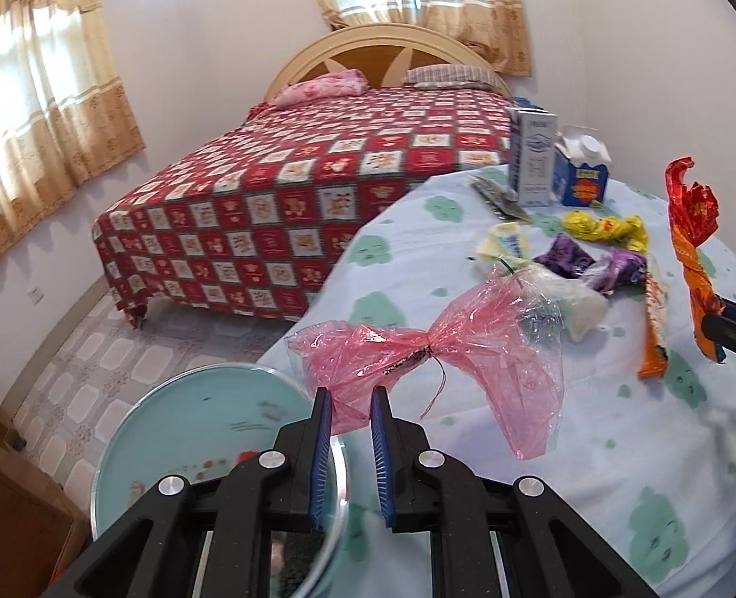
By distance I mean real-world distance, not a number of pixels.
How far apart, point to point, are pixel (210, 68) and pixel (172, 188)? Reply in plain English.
As the crow flies, pixel (210, 68) to pixel (172, 188) is 93.8in.
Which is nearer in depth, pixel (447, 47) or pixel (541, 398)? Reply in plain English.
In the depth comparison of pixel (447, 47) and pixel (541, 398), the closer one is pixel (541, 398).
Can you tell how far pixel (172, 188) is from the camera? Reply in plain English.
The camera is separated from pixel (172, 188) by 33.2in.
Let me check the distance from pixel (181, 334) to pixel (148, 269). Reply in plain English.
The real-world distance between pixel (181, 334) and pixel (148, 269) is approximately 13.3in.
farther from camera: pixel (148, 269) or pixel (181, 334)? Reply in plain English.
Of pixel (148, 269) and pixel (181, 334), the more remote from the camera is pixel (181, 334).
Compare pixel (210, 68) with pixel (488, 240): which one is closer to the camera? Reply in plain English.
For pixel (210, 68) versus pixel (488, 240), closer to the camera is pixel (488, 240).
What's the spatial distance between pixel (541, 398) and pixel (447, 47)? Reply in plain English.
The segment joining pixel (541, 398) and pixel (447, 47) has a length of 102.2in.
